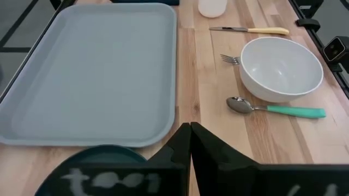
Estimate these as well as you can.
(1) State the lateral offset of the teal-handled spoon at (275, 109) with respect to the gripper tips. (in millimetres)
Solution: 191 millimetres to the right
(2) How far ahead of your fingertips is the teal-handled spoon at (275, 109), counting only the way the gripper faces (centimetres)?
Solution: about 23.0 centimetres
